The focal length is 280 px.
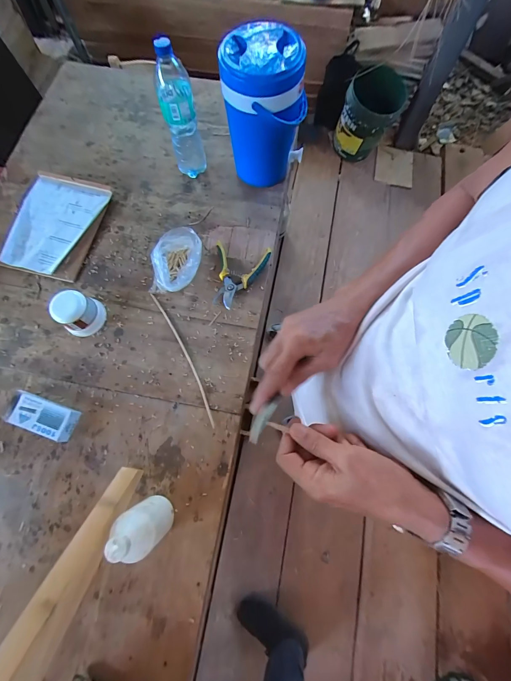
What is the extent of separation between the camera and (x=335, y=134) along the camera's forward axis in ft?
6.008

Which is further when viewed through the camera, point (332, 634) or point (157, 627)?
point (332, 634)

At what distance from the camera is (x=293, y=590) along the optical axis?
1.127m

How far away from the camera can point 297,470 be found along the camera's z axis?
0.900ft

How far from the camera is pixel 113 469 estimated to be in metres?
0.577

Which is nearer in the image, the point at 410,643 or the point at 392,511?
the point at 392,511

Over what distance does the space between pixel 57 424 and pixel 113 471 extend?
15.2 cm

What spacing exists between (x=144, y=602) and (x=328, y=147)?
2.311m

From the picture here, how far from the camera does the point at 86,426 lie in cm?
60.7

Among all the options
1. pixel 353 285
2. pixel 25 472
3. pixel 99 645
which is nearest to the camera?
pixel 353 285

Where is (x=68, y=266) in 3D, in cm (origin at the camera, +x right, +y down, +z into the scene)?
(-47.0, -18.6, 70.5)

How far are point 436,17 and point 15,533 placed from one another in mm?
2636

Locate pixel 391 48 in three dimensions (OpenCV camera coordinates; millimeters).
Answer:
(768, -1646, 1579)

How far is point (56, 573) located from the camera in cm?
39.4

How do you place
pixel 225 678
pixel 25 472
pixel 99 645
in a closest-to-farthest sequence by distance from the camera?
pixel 99 645, pixel 25 472, pixel 225 678

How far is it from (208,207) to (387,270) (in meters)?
0.587

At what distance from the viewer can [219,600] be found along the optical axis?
107.8 cm

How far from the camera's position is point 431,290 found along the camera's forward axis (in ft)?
0.779

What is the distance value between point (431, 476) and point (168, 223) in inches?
30.08

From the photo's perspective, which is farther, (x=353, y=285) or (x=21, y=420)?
(x=21, y=420)

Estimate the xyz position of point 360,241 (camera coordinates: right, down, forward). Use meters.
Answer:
(0.622, -0.583, 1.653)

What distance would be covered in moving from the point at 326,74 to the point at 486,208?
7.117 feet

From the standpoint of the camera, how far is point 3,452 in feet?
1.961
